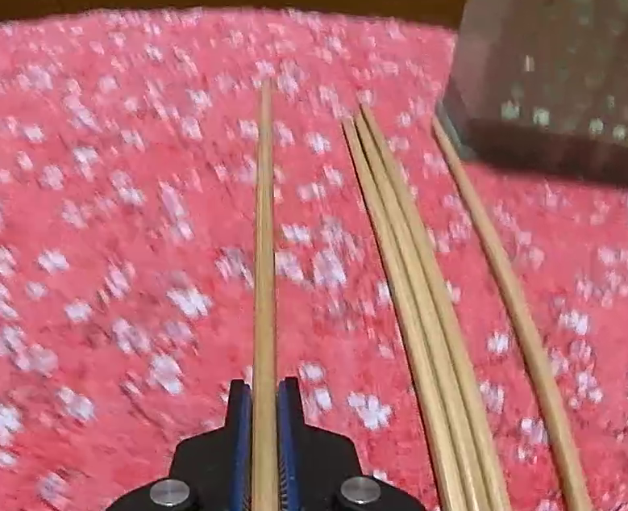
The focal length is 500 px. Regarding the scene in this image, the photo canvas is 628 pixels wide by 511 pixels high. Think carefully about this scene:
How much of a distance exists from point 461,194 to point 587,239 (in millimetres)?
66

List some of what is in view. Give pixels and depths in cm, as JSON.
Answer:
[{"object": "perforated holder", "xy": [588, 18], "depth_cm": 17.7}]

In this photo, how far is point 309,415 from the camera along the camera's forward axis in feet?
0.465

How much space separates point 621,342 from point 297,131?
0.574ft

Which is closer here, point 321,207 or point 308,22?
point 321,207

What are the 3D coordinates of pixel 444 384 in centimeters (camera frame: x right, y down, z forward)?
(4.2, 4.0, 15.0)

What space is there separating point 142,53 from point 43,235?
0.157m

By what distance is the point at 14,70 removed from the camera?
0.259 meters

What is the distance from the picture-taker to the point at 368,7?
1.273 meters

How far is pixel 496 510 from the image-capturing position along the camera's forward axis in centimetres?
12.2

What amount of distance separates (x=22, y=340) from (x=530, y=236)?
206 millimetres

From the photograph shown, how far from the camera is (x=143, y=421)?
0.437ft

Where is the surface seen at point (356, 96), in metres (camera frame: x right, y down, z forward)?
(0.024, -0.087, 0.264)

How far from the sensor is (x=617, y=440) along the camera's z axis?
5.67 inches

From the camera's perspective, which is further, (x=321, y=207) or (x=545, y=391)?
(x=321, y=207)

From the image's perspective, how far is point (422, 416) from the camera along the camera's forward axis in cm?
14.6

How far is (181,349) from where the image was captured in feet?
0.493

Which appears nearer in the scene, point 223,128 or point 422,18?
point 223,128
